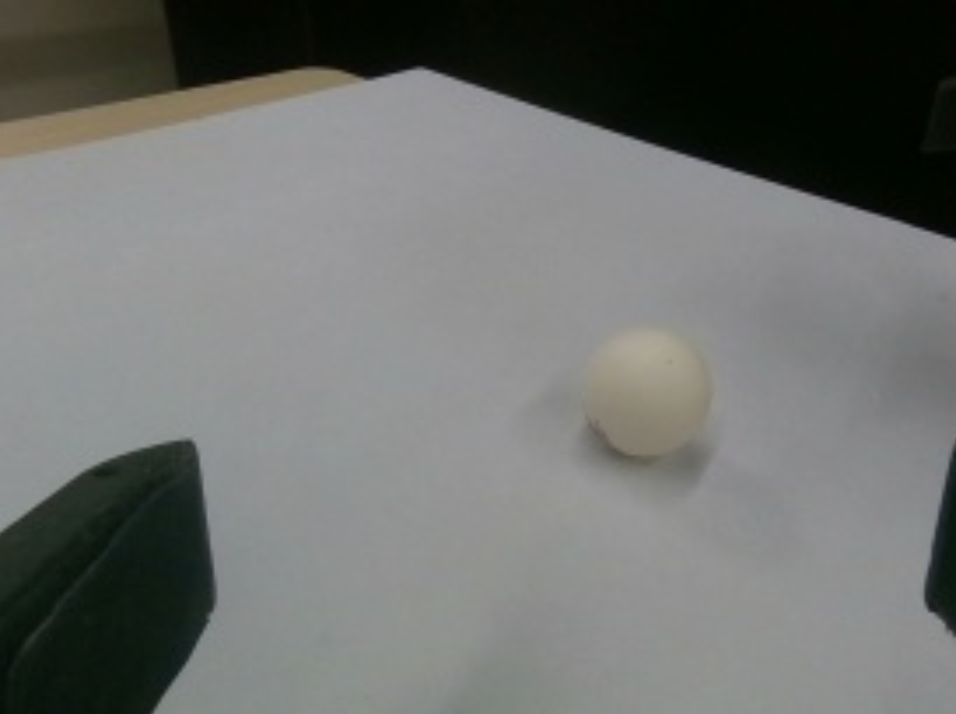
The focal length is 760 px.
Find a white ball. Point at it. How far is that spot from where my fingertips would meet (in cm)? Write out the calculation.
Where the fingertips would meet: at (559, 463), depth ≈ 11.2 cm
White ball: at (646, 390), depth ≈ 21.6 cm
Ahead = object depth - fingertip depth = 21.6 - 11.2 = 10.4 cm
Right of the fingertips ≈ 3.5 cm
Down from the fingertips ≈ -1.5 cm
Distance = sqrt(ahead^2 + right^2 + down^2) = sqrt(10.4^2 + 3.5^2 + (-1.5)^2) = 11.1 cm
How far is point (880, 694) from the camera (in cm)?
18.1
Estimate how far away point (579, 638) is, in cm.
18.3
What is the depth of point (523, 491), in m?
0.221
